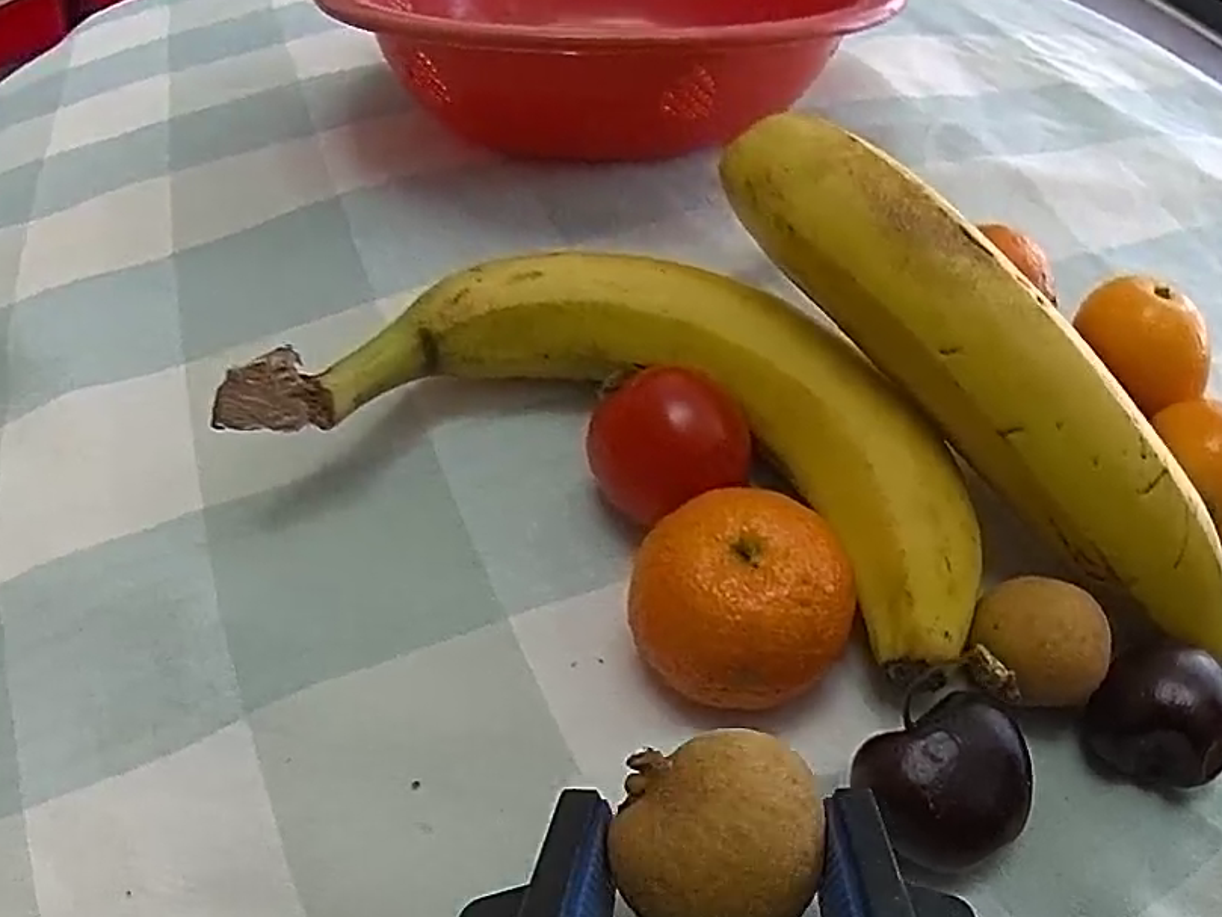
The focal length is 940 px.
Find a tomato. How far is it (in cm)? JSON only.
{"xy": [668, 440], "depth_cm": 17.7}
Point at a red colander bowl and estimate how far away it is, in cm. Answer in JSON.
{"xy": [611, 9], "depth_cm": 33.1}
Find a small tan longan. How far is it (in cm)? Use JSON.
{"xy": [716, 855], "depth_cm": 10.9}
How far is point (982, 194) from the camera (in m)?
0.281
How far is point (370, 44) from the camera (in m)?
0.323
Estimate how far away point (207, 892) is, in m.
0.138
